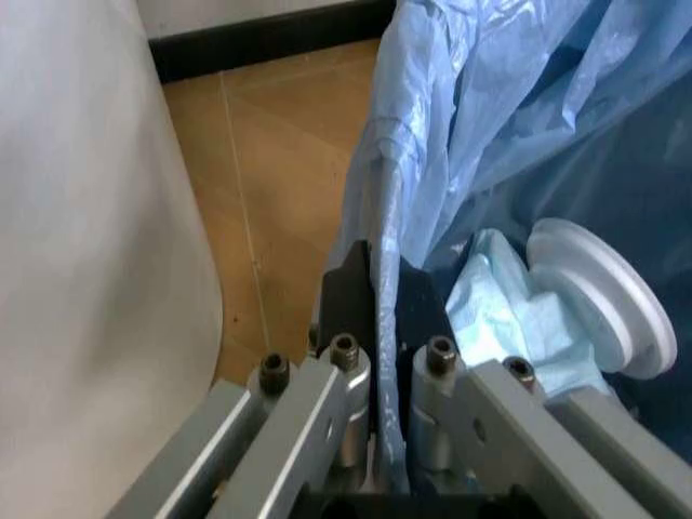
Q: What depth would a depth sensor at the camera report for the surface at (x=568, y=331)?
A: Maybe 22.6 centimetres.
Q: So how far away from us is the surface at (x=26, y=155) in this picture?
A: 18.3 centimetres.
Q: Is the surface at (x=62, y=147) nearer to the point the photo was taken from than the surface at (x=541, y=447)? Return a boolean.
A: False
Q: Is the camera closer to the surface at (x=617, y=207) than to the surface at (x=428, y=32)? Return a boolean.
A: False
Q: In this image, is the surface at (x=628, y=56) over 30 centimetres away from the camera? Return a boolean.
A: False
